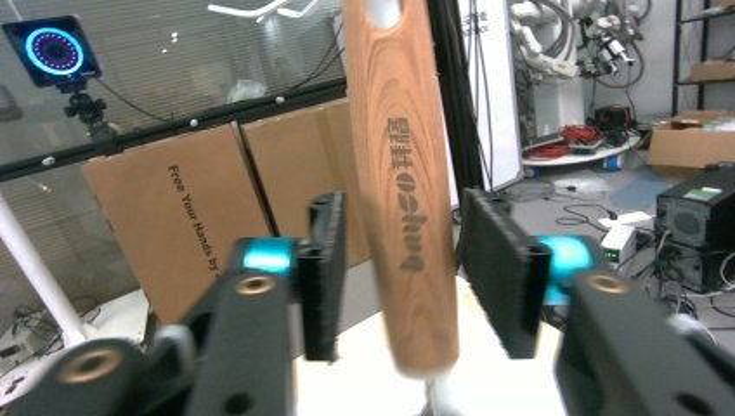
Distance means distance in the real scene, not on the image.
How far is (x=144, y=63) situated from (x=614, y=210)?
9.226ft

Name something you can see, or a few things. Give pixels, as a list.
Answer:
- handle [403,189]

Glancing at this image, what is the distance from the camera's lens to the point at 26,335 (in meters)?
1.98

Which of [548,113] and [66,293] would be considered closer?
[66,293]

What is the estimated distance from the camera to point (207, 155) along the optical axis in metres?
1.81

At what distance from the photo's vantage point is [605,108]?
281.1 centimetres

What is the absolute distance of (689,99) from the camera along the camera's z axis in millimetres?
2497

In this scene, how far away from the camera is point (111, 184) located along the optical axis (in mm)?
1676

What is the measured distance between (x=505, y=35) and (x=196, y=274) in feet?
7.23

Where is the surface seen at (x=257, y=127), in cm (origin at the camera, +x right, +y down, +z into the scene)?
(-55.3, -40.5, 190.1)

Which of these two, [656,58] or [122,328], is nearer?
[122,328]

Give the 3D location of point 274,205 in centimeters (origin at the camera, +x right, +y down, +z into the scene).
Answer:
(-49.0, -1.2, 200.5)

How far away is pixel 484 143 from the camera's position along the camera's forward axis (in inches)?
93.94

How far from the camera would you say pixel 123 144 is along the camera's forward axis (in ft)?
3.36

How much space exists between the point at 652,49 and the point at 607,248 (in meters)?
1.88

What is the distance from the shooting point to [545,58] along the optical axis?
8.026ft

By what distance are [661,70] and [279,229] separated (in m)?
2.71

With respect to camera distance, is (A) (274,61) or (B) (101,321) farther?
(A) (274,61)
